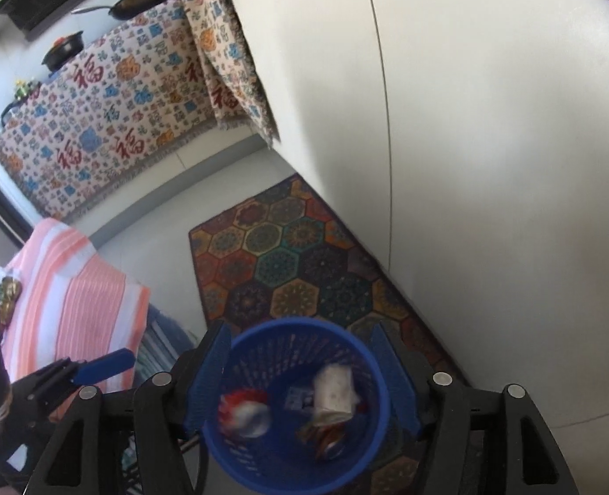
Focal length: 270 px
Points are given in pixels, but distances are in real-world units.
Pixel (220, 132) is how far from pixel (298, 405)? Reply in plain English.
The direct distance between pixel (298, 405) and pixel (220, 132) works out to 101.7 cm.

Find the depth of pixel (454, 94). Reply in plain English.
Pixel (454, 94) sits 18.6 cm from the camera.

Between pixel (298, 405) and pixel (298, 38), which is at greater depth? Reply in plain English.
Of pixel (298, 405) and pixel (298, 38), the one with the larger depth is pixel (298, 405).

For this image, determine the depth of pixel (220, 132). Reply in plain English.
In camera coordinates, pixel (220, 132) has a depth of 101.1 cm.

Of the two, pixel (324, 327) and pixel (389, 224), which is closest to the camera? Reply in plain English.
Looking at pixel (324, 327) and pixel (389, 224), what sits nearer the lens is pixel (324, 327).

